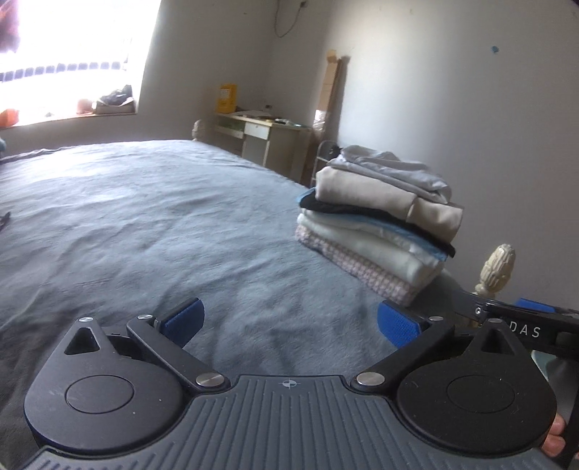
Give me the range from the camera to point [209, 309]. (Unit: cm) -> 35.5 cm
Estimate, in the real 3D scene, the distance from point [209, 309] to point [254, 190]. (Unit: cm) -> 54.6 cm
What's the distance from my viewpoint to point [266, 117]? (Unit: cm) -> 204.7 cm
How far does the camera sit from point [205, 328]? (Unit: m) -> 0.322 m
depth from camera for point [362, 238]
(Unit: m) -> 0.453 m
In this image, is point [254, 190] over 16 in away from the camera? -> yep
